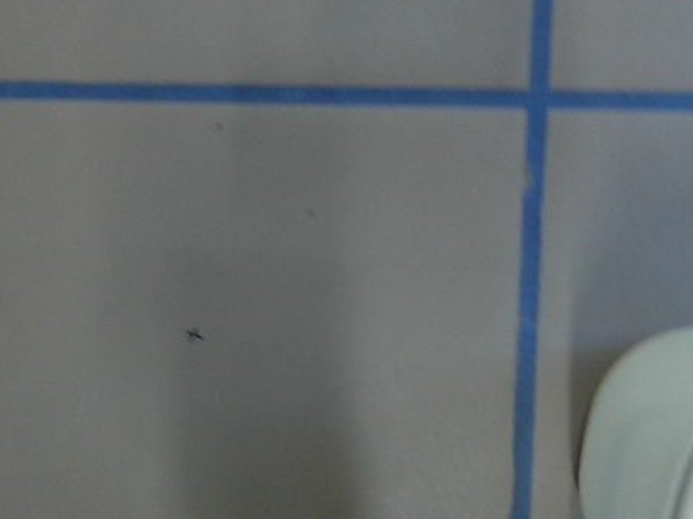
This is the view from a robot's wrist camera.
point x=590, y=306 camera distance (inches):
14
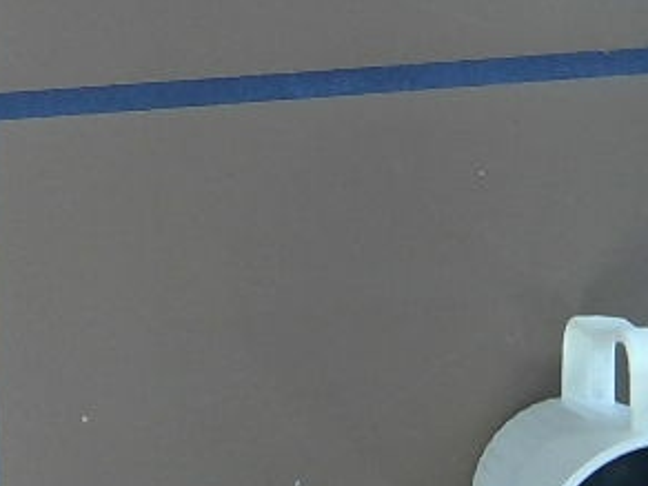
point x=176, y=464 camera distance (inches):
15
